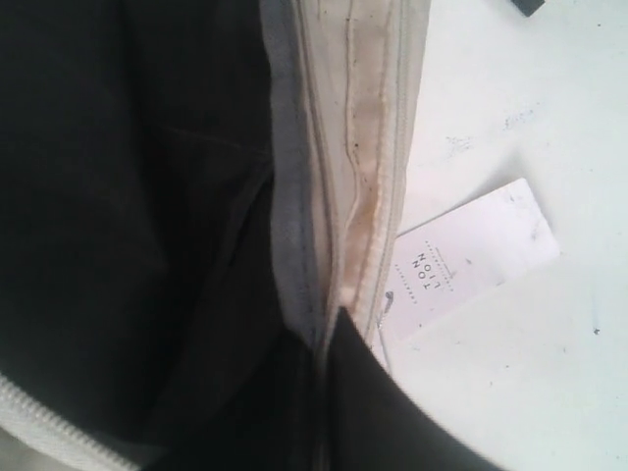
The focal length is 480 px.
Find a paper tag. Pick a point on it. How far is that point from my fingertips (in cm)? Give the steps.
Where the fingertips would meet: at (319, 342), depth ≈ 12.0 cm
Paper tag: at (471, 259), depth ≈ 26.6 cm
Ahead = object depth - fingertip depth = 26.6 - 12.0 = 14.6 cm
Right of the fingertips ≈ 8.6 cm
Down from the fingertips ≈ -0.7 cm
Total distance = √(ahead² + right² + down²) = √(14.6² + 8.6² + (-0.7)²) = 17.0 cm
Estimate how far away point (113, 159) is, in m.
0.235
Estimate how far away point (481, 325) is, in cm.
25.9
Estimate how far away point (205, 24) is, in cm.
24.3
